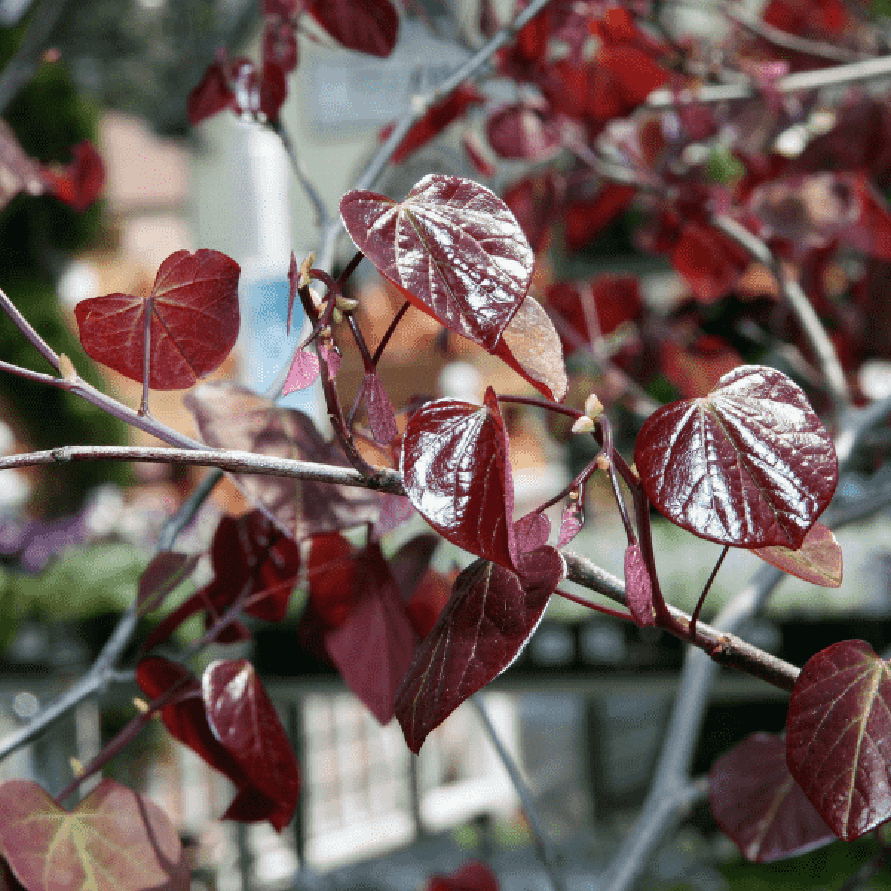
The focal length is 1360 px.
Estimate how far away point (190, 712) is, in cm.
44.3
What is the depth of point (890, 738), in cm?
33.4
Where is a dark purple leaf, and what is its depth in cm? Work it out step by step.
Pixel: (740, 461)
Endpoints: (634, 453), (836, 468)
Size in the image = √((836 − 634)² + (468 − 453)²) = 203 px
True size ≈ 4.7 cm
Distance = focal length × true size ÷ size in the image = 1360 × 4.7 ÷ 203 = 31.5 cm
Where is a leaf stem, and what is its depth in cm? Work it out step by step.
Pixel: (706, 591)
Endpoints: (691, 637), (725, 545)
Size in the image = √((725 − 691)² + (637 − 545)²) = 98 px
True size ≈ 2.5 cm
Distance = focal length × true size ÷ size in the image = 1360 × 2.5 ÷ 98 = 34.7 cm
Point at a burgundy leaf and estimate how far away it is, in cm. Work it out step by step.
Pixel: (475, 637)
Endpoints: (403, 731), (550, 547)
Size in the image = √((550 − 403)² + (731 − 547)²) = 236 px
True size ≈ 5.7 cm
Distance = focal length × true size ÷ size in the image = 1360 × 5.7 ÷ 236 = 32.8 cm
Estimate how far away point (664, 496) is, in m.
0.311
